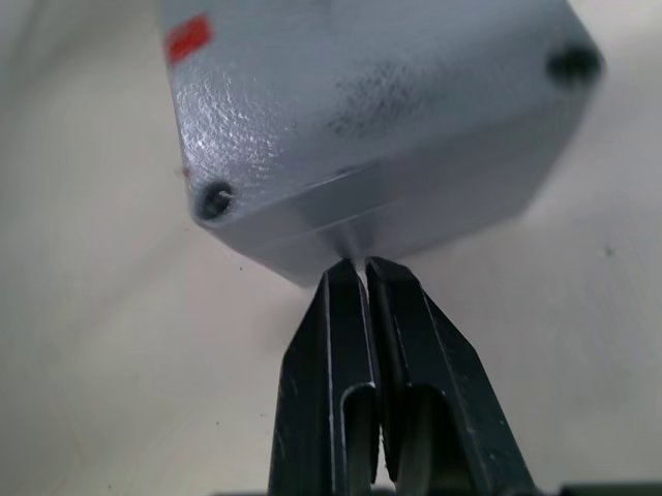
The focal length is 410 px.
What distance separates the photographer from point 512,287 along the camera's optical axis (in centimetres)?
10.6

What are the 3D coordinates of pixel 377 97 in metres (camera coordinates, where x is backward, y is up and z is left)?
(-0.068, 0.025, -0.008)

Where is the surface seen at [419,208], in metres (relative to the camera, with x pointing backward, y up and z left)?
(-0.085, 0.008, -0.019)

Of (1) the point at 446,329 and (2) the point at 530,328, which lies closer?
(1) the point at 446,329

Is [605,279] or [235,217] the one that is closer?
[235,217]

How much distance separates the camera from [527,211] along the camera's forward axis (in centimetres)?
11.0

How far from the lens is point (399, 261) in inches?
4.52

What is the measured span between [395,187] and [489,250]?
4.9cm

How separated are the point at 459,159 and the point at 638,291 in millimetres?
66

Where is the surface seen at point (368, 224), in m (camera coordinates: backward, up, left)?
(-0.086, 0.004, -0.008)

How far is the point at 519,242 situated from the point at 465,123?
0.056m

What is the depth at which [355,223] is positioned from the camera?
8.4 centimetres

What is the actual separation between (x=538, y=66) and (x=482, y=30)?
0.011 meters

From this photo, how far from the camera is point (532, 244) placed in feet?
0.353

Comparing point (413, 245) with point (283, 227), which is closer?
point (283, 227)

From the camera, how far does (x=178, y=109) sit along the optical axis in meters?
0.077

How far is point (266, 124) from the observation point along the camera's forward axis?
7.2 cm

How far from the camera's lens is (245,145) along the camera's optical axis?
0.234 ft

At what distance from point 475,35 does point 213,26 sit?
0.050m

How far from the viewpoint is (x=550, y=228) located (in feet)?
0.351

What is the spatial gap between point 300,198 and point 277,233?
0.039 feet
